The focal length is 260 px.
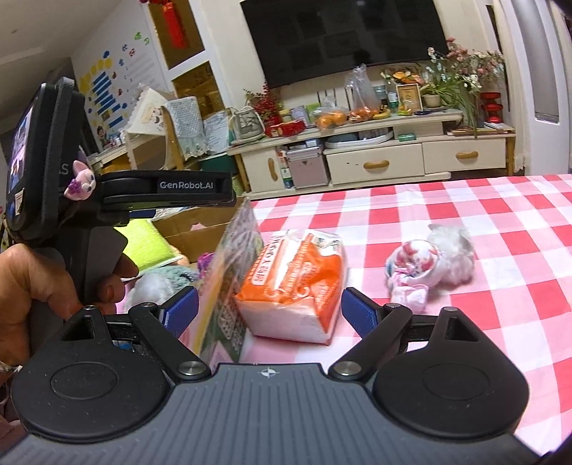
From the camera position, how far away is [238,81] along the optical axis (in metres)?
1.588

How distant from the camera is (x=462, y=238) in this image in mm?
224

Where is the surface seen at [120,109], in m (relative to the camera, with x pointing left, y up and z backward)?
(1.450, 1.110, -2.070)

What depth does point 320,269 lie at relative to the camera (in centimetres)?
24.4

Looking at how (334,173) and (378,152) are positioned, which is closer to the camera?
(378,152)

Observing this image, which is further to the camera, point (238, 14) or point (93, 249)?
point (238, 14)

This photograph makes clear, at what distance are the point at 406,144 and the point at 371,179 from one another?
269 millimetres

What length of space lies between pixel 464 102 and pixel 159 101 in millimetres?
1756

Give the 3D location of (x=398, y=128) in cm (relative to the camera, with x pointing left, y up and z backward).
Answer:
(-64.7, 49.3, -118.7)

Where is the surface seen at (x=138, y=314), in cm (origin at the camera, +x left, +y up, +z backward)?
(4.6, -3.1, -8.0)

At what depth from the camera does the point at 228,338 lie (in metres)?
0.229

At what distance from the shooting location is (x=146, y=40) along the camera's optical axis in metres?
1.610

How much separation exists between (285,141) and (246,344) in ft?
4.194

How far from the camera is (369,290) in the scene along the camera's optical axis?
0.280 m

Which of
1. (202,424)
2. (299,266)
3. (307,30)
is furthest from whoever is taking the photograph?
(307,30)

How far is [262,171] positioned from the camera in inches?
61.56

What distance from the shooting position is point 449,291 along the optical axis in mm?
233

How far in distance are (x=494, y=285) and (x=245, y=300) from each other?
27.1 centimetres

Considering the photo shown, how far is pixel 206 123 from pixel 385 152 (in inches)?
48.60

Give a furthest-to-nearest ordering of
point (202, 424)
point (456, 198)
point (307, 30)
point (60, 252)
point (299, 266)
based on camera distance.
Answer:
point (307, 30) > point (456, 198) > point (299, 266) > point (60, 252) > point (202, 424)

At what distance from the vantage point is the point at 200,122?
1.703 metres

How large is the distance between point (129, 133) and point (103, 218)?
5.024 ft
